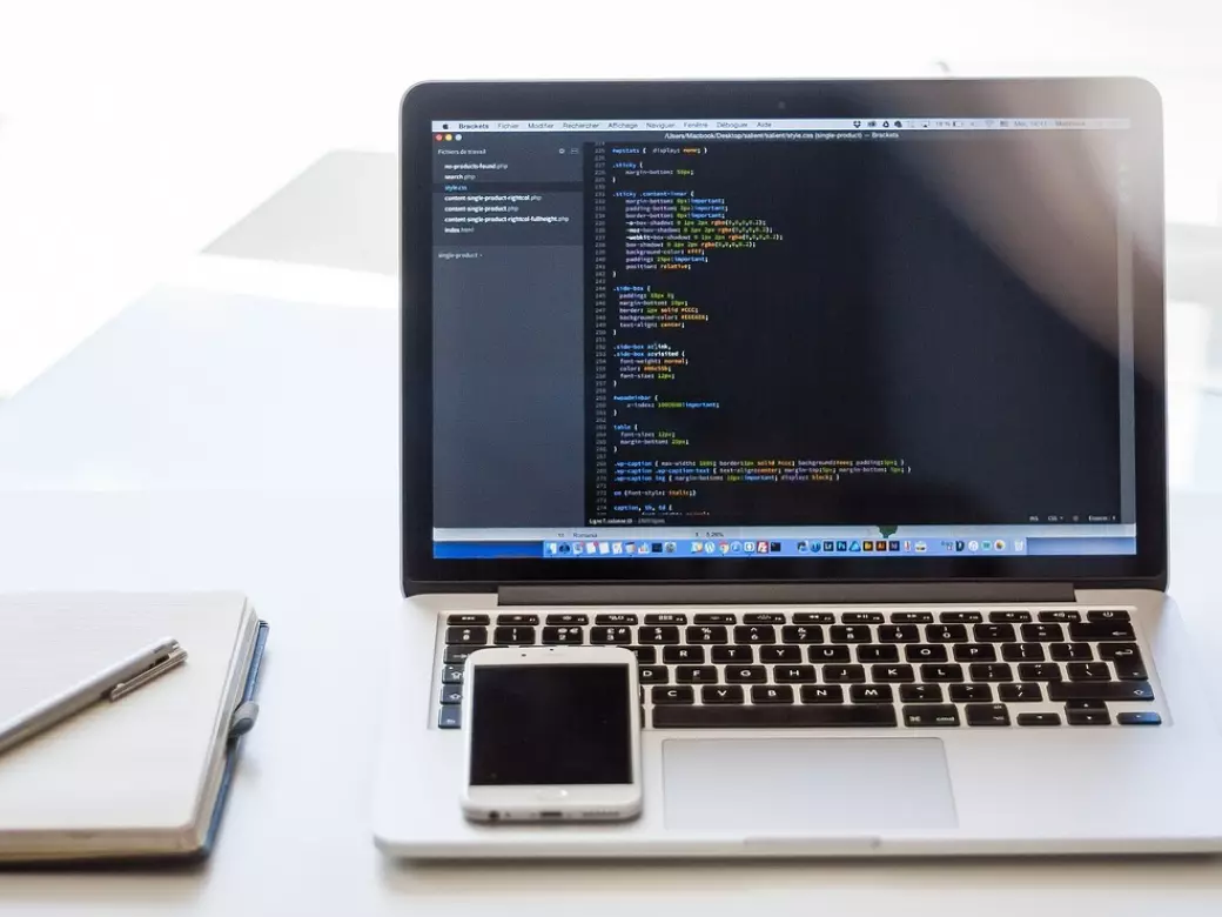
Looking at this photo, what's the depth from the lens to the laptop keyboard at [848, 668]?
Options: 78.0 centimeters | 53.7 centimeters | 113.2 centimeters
78.0 centimeters

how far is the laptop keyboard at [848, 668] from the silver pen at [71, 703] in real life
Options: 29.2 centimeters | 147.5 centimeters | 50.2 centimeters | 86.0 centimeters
29.2 centimeters

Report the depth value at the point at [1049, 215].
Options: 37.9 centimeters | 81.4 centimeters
81.4 centimeters

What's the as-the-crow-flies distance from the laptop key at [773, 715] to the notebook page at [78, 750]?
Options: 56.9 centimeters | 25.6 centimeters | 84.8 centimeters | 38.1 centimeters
25.6 centimeters

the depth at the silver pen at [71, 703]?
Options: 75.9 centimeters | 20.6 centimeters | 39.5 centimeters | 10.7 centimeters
75.9 centimeters

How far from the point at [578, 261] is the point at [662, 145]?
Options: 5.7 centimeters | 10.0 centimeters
5.7 centimeters

